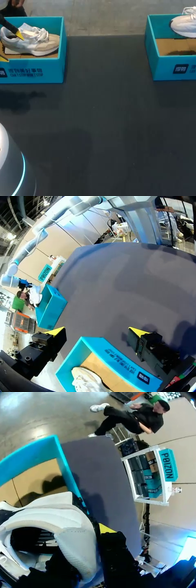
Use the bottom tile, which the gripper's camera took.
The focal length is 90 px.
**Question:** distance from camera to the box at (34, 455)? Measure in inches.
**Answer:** 7.8

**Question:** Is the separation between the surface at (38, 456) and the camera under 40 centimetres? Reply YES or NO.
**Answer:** YES

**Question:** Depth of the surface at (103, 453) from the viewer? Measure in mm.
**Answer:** 399

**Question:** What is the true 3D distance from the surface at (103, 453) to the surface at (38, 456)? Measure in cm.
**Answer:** 29.6

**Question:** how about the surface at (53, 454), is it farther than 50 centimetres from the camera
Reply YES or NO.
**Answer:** NO

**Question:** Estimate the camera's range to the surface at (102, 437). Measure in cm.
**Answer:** 40.2

